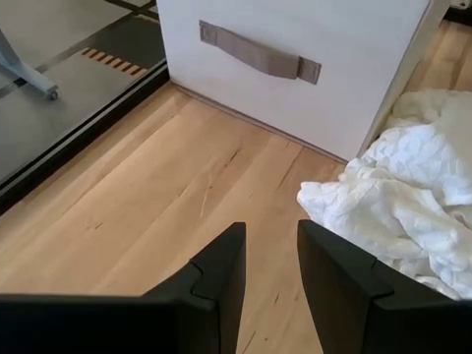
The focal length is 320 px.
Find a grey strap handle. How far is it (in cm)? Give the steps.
Pixel: (261, 51)
Opposite edges: (252, 67), (261, 44)
Span in pixels = √((261 - 252)² + (67 - 44)²) = 25 px
True span ≈ 2.5 cm
Depth = focal length × true span / span in pixels = 320 × 2.5 / 25 = 32.0 cm
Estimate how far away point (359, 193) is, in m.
0.290
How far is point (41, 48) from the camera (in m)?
2.104
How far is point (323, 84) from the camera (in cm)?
31.9
